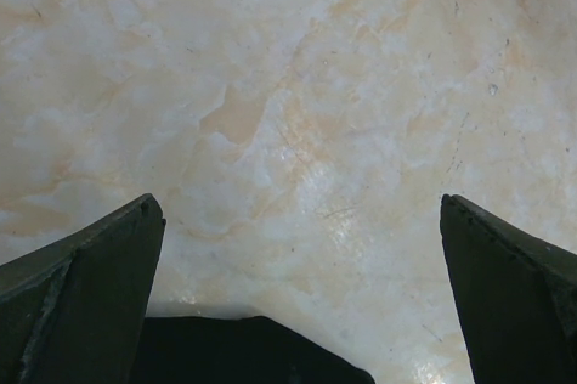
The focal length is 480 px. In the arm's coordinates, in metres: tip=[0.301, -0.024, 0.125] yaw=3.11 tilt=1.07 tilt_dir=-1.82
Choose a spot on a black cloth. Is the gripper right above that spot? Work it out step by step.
Black cloth: at (245, 378)
Spot straight below the gripper: (225, 215)
Error right in the picture ~ 0.010 m
Error up in the picture ~ -0.081 m
Picture right, in the arm's axes = (cos(yaw), sin(yaw)) = (cos(3.11), sin(3.11)) = (-1.000, 0.032)
Picture up, in the arm's axes = (-sin(yaw), cos(yaw)) = (-0.032, -1.000)
Move = error right * picture right + error up * picture up = 0.010 * (-1.000, 0.032) + (-0.081) * (-0.032, -1.000) = (-0.007, 0.081) m
New position = tip + move = (0.301, -0.024) + (-0.007, 0.081) = (0.294, 0.057) m
Length of the move = sqrt((-0.007)**2 + 0.081**2) = 0.081 m
Lined up (within 0.02 m)? 0.081 >= 0.02, so no
